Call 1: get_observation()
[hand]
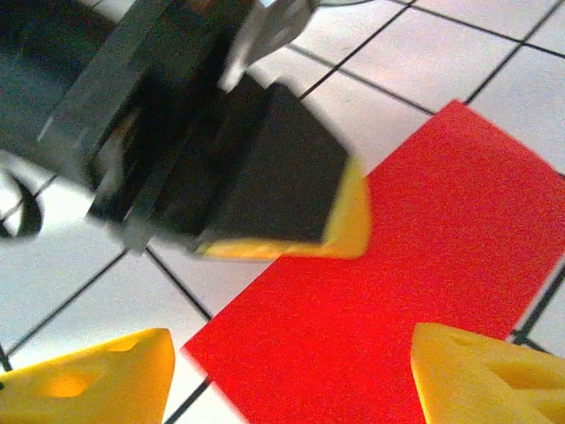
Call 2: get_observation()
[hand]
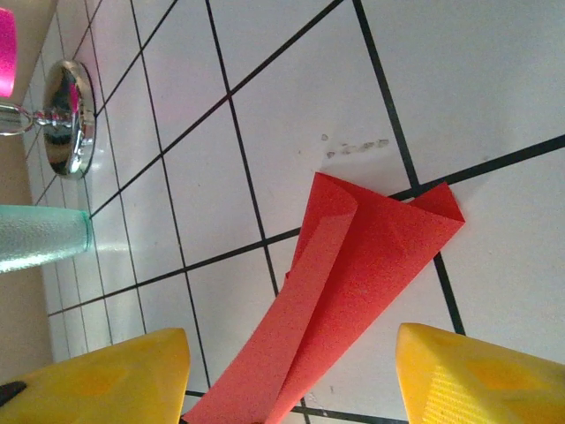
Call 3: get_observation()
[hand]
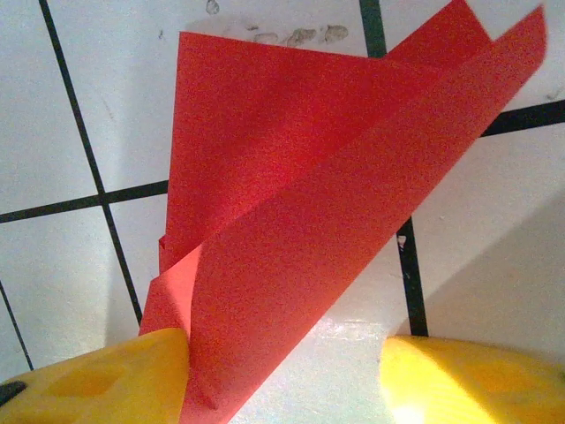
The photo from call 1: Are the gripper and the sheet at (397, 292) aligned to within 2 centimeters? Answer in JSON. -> {"value": false}
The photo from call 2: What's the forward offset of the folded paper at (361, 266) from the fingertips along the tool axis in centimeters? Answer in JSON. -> {"value_cm": 5.7}
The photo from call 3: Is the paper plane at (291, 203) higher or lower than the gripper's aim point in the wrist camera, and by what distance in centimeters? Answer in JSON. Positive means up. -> {"up_cm": 3.9}
